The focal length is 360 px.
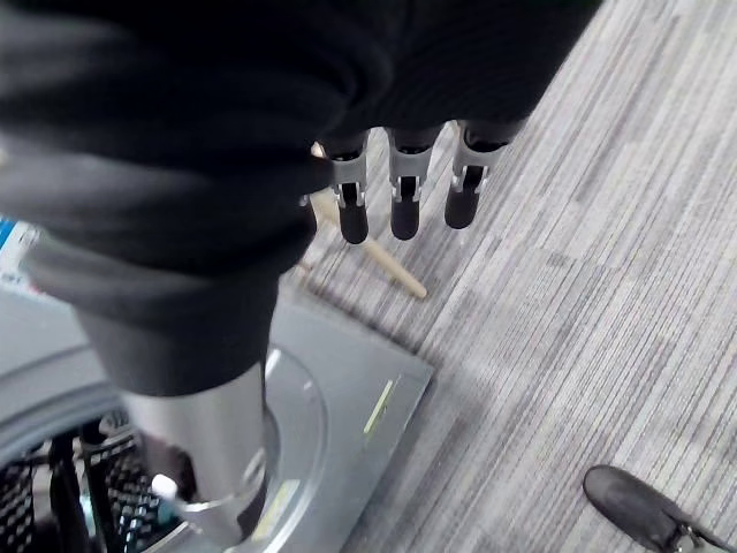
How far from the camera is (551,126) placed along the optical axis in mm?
722

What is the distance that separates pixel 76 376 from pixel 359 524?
541 mm

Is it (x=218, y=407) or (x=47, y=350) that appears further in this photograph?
(x=47, y=350)

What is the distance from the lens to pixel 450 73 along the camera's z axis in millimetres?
74

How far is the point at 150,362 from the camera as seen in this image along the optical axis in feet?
0.200

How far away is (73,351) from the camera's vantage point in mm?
242

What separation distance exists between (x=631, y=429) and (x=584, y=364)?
0.327 ft

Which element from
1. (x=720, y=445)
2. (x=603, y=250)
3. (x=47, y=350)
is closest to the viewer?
(x=47, y=350)

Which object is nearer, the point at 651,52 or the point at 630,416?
the point at 630,416

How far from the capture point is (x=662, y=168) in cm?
58.7

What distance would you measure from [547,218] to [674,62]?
0.354 metres

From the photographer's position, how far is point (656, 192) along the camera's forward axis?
0.579 metres

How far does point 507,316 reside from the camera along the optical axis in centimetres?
63.0

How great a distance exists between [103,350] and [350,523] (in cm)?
62.5

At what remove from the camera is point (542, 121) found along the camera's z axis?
0.734 meters

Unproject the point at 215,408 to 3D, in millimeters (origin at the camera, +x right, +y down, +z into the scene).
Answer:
(-25, 22, 69)

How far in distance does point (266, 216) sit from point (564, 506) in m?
0.621

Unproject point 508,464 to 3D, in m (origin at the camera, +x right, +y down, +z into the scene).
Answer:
(0.237, 0.258, 0.550)

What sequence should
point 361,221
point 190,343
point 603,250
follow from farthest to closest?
point 603,250 > point 361,221 > point 190,343

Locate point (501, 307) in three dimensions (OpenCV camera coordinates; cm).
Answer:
(26.5, 2.3, 64.1)

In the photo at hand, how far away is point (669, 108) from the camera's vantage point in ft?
2.011

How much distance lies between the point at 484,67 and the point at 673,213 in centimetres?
67.7

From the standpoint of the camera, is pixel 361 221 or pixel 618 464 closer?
pixel 361 221
